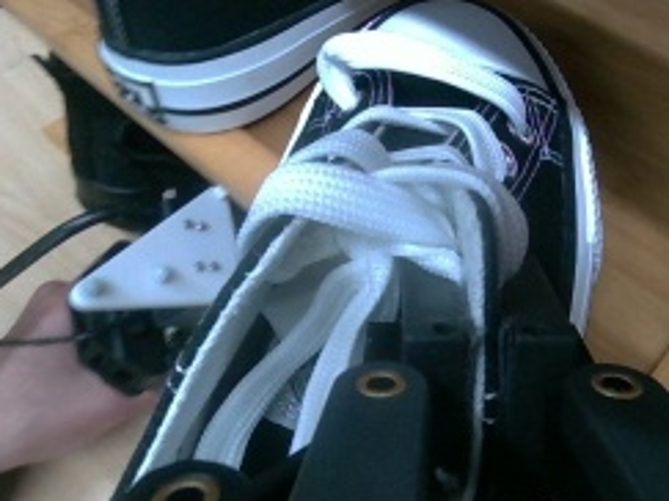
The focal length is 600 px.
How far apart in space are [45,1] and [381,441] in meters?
0.284

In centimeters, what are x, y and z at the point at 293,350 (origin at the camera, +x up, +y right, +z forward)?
(-1.8, -0.7, 11.1)

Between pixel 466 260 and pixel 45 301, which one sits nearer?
pixel 466 260

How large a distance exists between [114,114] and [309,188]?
30.0 cm

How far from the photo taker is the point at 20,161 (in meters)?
0.494

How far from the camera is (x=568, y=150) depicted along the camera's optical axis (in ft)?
0.451

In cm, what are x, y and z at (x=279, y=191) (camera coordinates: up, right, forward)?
(0.9, -0.8, 9.8)

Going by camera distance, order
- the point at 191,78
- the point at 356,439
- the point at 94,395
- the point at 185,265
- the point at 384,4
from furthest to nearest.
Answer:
the point at 94,395 > the point at 185,265 > the point at 384,4 > the point at 191,78 > the point at 356,439

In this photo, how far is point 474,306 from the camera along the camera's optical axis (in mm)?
89

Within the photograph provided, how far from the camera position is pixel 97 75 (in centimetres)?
25.0

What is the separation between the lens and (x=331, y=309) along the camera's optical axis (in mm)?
111

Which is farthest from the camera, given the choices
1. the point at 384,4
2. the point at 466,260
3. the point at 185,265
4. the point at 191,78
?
the point at 185,265

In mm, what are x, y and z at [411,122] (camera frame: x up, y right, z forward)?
(30, 18, 140)

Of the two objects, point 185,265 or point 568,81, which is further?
point 185,265

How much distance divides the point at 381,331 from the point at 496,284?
0.020m

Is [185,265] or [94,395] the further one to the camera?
[94,395]

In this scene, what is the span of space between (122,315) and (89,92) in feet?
0.470

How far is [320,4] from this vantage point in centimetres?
21.4

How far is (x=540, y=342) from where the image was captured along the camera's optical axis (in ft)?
0.250

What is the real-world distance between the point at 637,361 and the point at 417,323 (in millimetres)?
116

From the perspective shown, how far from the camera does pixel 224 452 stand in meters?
0.105

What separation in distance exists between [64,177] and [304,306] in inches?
16.56

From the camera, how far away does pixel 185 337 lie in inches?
11.45
